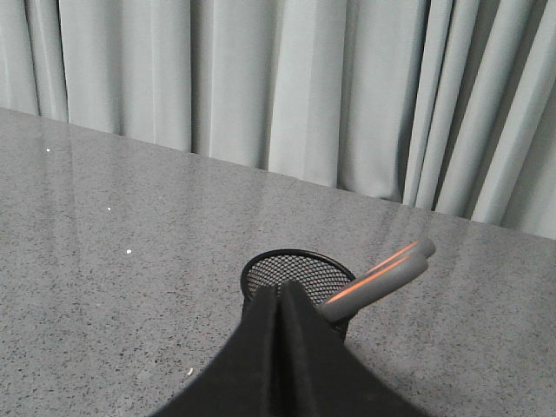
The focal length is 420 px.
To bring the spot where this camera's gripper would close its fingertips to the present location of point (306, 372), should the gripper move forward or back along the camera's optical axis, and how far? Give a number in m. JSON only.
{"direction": "back", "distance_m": 0.045}

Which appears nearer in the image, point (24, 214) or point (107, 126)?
point (24, 214)

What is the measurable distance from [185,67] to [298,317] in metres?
0.737

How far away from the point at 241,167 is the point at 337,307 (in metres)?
0.558

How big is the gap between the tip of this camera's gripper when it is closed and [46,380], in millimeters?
284

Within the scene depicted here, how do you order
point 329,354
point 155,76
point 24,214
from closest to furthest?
1. point 329,354
2. point 24,214
3. point 155,76

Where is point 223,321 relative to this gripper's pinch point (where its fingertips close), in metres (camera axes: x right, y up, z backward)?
(-0.055, -0.082, -0.282)

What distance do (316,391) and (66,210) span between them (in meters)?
0.559

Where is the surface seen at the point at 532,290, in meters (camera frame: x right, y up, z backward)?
(0.306, -0.111, -0.522)

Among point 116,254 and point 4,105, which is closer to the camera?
point 116,254

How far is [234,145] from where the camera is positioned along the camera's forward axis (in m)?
0.784

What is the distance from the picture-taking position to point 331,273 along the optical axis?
340 millimetres

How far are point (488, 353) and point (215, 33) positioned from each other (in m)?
0.599

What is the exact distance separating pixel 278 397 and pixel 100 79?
84.5cm

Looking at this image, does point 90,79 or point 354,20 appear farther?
point 90,79

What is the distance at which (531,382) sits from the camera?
1.248 feet

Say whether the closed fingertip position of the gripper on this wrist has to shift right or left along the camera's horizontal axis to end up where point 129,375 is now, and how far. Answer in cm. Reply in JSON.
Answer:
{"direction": "left", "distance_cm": 11.8}

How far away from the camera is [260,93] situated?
0.752 m

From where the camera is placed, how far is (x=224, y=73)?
73.3cm

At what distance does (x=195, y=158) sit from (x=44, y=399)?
1.729 ft

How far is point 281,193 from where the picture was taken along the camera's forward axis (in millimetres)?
693

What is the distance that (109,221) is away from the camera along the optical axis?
53.8cm

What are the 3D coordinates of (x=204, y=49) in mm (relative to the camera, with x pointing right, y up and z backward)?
(-135, 263, -750)

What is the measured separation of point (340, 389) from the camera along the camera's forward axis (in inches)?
2.63

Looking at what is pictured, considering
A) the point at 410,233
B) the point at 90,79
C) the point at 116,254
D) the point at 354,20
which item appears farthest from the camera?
the point at 90,79

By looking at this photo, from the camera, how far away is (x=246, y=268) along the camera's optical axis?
325 mm

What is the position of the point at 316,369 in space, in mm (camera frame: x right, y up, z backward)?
(6, -29, -73)
